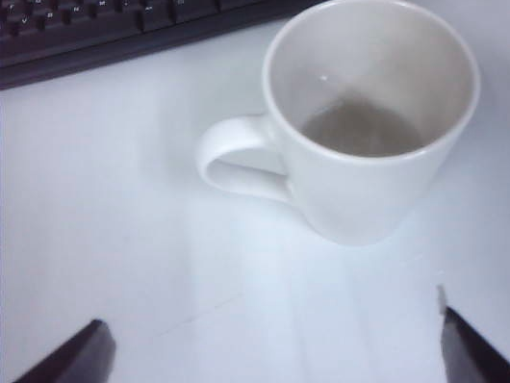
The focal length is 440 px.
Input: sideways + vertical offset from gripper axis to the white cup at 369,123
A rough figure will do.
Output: right by 4 centimeters; down by 3 centimeters
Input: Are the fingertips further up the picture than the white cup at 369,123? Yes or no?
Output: no
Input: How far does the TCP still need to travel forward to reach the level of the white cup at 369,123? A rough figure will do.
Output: 17 centimeters
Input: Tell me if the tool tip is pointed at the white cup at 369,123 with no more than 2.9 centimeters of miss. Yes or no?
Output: no
